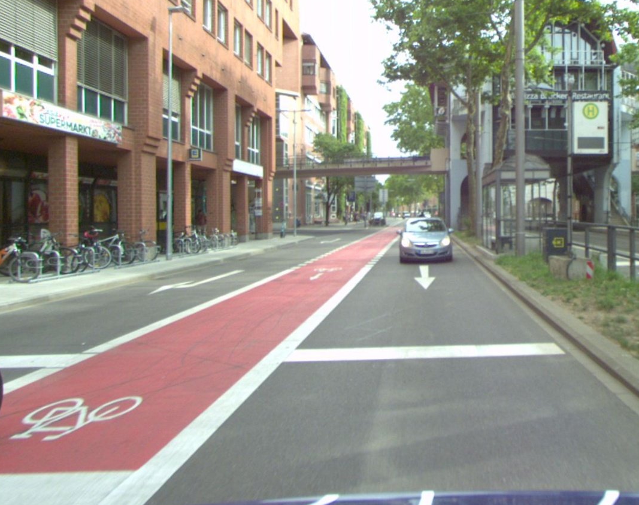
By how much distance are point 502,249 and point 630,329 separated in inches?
450

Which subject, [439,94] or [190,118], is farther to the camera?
[439,94]

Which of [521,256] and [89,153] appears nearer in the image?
[521,256]

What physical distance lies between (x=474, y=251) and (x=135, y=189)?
1185 centimetres

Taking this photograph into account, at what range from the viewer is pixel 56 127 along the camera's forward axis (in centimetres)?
1561

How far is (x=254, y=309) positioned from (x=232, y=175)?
68.9ft

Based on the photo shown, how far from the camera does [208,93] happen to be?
2673cm

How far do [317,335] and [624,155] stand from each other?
39.9 metres

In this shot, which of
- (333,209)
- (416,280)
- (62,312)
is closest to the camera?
(62,312)

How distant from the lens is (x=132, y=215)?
64.4ft

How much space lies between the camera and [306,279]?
1487 centimetres

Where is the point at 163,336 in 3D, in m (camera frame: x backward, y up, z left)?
(-8.58, -1.19, 2.11)

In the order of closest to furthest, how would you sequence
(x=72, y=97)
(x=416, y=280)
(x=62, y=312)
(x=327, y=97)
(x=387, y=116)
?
1. (x=62, y=312)
2. (x=416, y=280)
3. (x=72, y=97)
4. (x=387, y=116)
5. (x=327, y=97)

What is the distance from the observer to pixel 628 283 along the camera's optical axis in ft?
30.0

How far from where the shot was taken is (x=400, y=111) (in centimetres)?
6086

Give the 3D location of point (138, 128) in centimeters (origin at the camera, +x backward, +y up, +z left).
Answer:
(-1945, 414, 572)

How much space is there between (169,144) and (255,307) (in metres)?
10.8

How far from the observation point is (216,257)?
885 inches

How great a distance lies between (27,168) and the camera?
21.0m

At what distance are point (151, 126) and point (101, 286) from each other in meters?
7.32

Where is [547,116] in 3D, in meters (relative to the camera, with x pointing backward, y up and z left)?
(-34.95, 9.36, -15.85)

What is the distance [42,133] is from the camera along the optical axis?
15311mm

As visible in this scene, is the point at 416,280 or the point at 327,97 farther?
the point at 327,97
